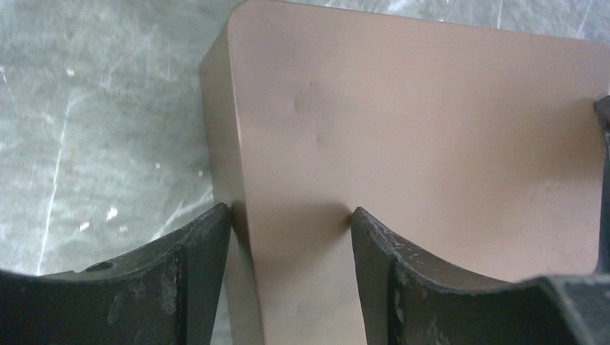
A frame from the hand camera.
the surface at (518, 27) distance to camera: 32.6 cm.
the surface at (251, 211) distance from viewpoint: 12.6 cm.
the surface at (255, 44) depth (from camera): 12.4 cm.
